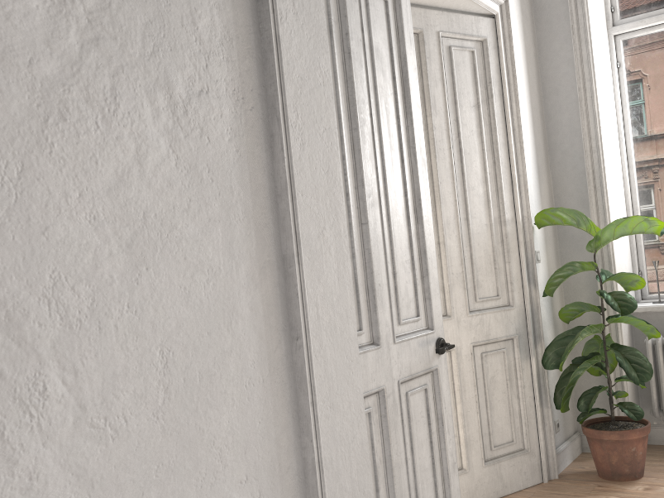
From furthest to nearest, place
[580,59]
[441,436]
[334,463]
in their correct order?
[580,59] → [441,436] → [334,463]

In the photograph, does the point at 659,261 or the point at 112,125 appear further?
the point at 659,261

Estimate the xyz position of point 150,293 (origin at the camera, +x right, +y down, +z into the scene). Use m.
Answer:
(-0.49, 0.12, 2.01)

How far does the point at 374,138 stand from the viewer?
10.2 feet

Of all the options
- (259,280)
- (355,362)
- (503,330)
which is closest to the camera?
(259,280)

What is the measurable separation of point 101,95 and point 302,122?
2.88ft

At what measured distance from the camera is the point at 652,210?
5.07 meters

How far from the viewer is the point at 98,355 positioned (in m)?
1.85

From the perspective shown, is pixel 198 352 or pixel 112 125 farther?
pixel 198 352

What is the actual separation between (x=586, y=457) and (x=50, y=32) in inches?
166

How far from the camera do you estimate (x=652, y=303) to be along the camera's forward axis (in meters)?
4.93

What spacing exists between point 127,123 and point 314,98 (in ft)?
3.00

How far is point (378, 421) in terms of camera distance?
9.71 feet

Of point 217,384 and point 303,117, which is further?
point 303,117

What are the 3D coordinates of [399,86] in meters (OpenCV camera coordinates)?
(0.31, -0.75, 3.40)

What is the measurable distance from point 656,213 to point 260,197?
3633mm

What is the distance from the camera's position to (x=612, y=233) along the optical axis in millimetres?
4303

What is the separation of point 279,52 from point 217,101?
39 cm

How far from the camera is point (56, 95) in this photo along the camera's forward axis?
1832mm

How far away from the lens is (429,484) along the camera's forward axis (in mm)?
3261

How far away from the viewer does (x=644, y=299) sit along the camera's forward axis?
5.10m

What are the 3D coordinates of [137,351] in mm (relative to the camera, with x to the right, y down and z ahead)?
(-515, 273, 1954)

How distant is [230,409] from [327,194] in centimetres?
92
